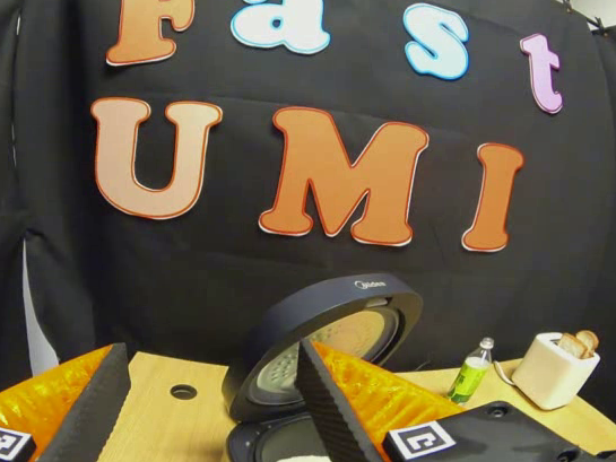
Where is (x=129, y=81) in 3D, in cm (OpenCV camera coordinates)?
(-40.1, -39.6, 69.3)

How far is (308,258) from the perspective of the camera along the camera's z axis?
0.831 m

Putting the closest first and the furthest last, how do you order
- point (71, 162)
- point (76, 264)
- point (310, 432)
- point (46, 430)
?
1. point (46, 430)
2. point (310, 432)
3. point (71, 162)
4. point (76, 264)

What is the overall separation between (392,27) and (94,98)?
770mm

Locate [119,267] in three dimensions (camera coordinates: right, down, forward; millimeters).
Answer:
(-479, 117, 834)

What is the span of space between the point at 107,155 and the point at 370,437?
85.4 cm

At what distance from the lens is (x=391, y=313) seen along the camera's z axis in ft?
1.307

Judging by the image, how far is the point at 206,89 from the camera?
2.363 ft

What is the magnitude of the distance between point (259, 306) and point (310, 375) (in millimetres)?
735

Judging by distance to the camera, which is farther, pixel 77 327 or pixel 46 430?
pixel 77 327

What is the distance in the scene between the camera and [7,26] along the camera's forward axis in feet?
1.776

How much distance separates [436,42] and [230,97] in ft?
1.827

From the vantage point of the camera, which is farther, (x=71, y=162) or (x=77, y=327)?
(x=77, y=327)

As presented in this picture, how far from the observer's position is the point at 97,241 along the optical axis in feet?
2.720

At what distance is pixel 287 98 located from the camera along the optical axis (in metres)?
0.748

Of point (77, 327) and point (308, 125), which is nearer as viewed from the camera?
point (308, 125)

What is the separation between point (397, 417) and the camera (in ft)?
0.317

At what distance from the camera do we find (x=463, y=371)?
2.264 feet

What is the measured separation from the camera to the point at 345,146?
2.555ft

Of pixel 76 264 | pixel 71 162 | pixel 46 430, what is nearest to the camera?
pixel 46 430

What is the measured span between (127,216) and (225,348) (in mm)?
462

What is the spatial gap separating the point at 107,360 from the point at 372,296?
0.854ft

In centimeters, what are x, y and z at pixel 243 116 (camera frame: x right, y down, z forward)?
(-13.4, -28.2, 74.1)
